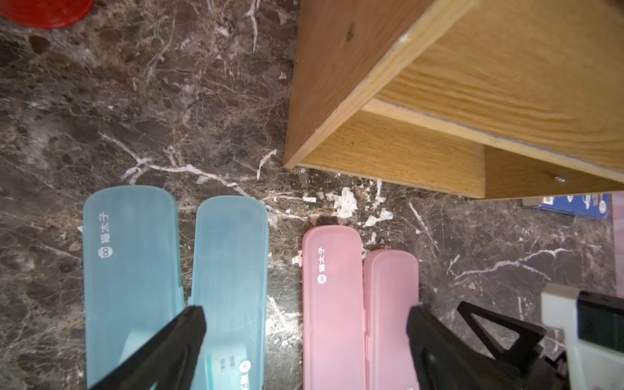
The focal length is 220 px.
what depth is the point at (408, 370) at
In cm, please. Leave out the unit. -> 27.8
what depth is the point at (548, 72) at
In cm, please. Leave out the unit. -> 15.3
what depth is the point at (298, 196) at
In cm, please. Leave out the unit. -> 27.5
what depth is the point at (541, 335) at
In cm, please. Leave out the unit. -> 23.7
